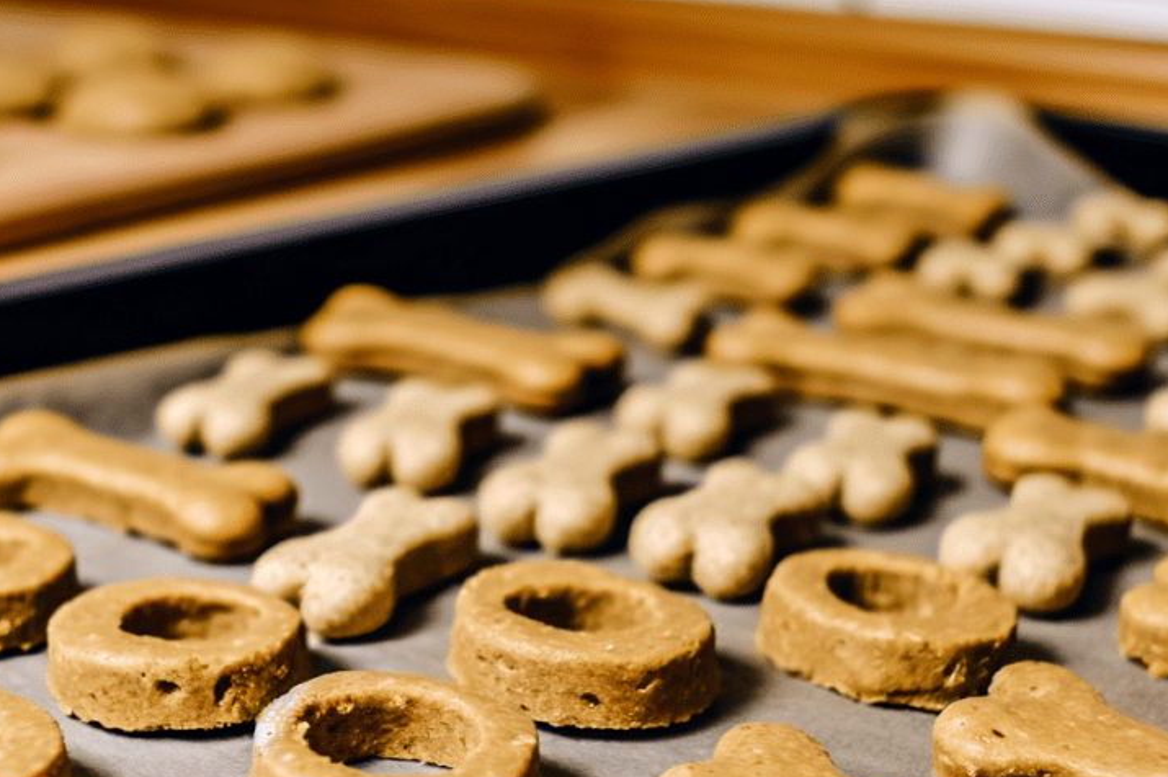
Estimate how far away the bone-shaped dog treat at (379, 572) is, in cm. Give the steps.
Edge pixels: (287, 600), (469, 499)
Physical size ≈ 3.9 cm
Size in the image = √((469 - 287)² + (600 - 499)²) = 208 px
Focal length ≈ 2080 px
Distance from the camera = focal length × physical size / size in the image = 2080 × 3.9 / 208 = 39.0 cm
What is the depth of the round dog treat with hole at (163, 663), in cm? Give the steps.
Edge pixels: (48, 657), (311, 657)
Physical size ≈ 4.3 cm
Size in the image = 311 - 48 = 263 px
Distance from the camera = focal length × physical size / size in the image = 2080 × 4.3 / 263 = 34.0 cm
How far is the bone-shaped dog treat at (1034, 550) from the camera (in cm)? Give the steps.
Edge pixels: (949, 523), (1078, 596)
Physical size ≈ 2.8 cm
Size in the image = √((1078 - 949)² + (596 - 523)²) = 148 px
Distance from the camera = focal length × physical size / size in the image = 2080 × 2.8 / 148 = 39.4 cm
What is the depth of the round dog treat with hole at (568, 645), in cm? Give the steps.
Edge pixels: (450, 635), (716, 655)
Physical size ≈ 4.4 cm
Size in the image = √((716 - 450)² + (655 - 635)²) = 267 px
Distance from the camera = focal length × physical size / size in the image = 2080 × 4.4 / 267 = 34.3 cm
